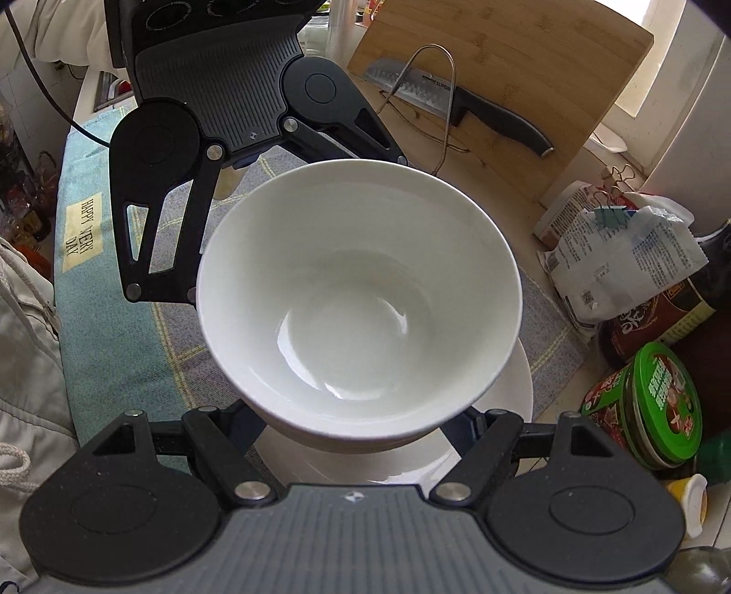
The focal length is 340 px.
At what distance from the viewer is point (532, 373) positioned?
0.251 m

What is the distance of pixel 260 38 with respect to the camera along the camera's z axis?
0.386 feet

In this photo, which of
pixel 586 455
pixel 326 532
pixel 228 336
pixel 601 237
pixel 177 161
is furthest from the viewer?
pixel 601 237

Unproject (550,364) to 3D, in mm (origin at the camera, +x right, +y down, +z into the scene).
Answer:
(171, 45, 258)

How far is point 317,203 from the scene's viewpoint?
0.129 m

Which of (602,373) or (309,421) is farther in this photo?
(602,373)

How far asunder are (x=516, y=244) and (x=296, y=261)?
0.935 ft

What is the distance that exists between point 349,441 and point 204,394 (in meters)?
0.170

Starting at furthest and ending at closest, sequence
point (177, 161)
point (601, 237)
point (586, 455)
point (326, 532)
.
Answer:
point (601, 237) → point (177, 161) → point (586, 455) → point (326, 532)

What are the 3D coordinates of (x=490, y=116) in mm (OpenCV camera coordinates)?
(139, -199, 283)

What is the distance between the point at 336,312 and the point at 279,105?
0.103 meters

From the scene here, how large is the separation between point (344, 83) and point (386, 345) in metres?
0.136

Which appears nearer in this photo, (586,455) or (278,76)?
(586,455)

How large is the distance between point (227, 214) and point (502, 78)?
34.0cm

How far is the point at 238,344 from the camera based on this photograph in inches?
3.92

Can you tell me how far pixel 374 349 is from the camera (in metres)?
0.132

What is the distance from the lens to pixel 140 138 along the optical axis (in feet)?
0.360

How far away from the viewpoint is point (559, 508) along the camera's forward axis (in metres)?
0.045

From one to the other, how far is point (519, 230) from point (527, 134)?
11.7 cm

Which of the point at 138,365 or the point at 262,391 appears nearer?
the point at 262,391

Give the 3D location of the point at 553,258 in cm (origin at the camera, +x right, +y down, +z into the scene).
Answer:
(20.5, -5.6, 30.4)

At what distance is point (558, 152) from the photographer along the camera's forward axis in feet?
0.850

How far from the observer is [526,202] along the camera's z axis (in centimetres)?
37.9
